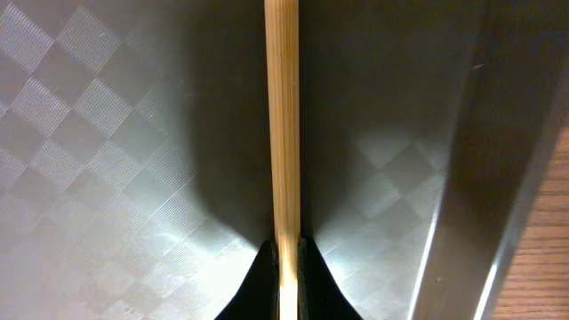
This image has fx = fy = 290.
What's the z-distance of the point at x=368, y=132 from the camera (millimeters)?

85

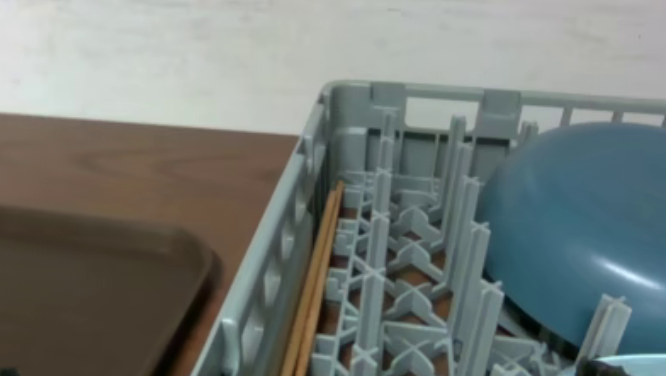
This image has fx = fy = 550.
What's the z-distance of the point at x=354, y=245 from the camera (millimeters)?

405

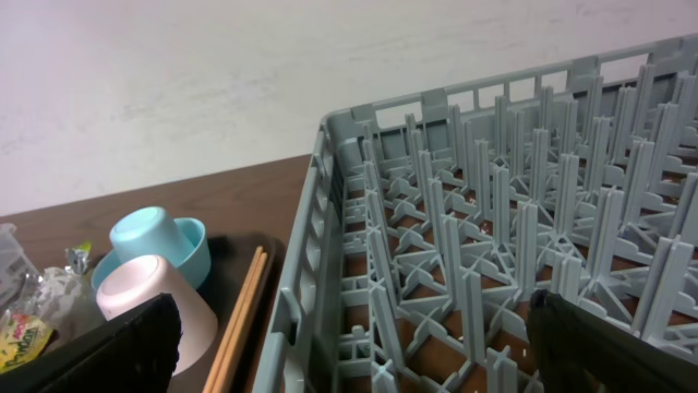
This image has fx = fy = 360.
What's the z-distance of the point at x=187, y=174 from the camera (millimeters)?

656

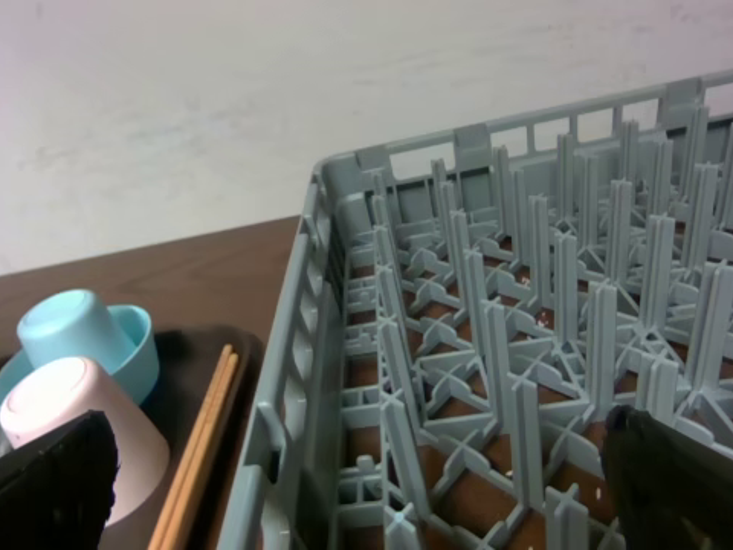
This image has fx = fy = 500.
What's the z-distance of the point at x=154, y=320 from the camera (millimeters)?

486

